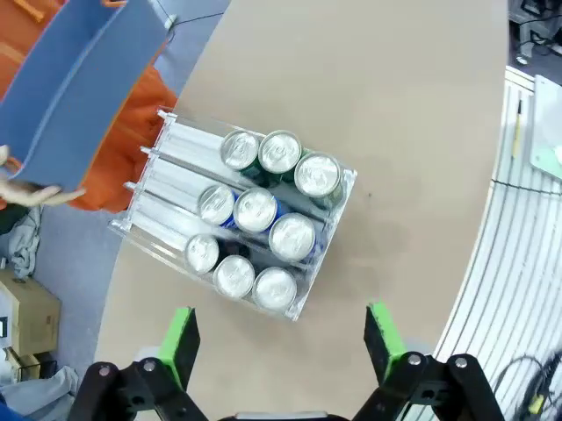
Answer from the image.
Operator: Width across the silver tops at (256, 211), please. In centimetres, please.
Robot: I'd say 5.1 cm.
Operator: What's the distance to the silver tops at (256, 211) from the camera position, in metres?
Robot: Somewhere near 0.366 m.
